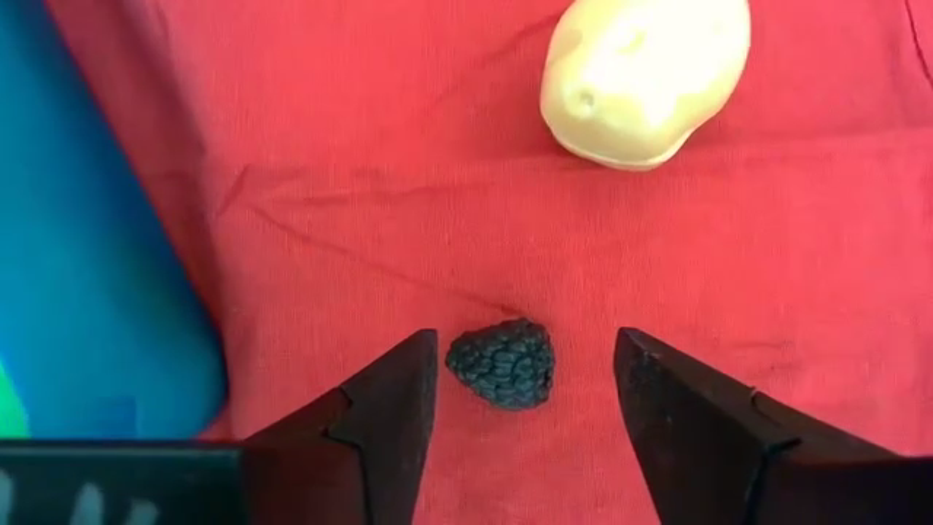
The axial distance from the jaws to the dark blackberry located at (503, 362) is 5 millimetres.
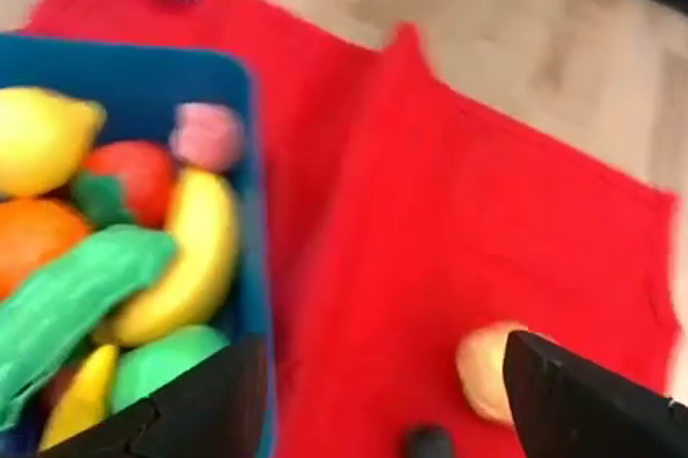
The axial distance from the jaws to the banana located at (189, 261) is 109 millimetres.
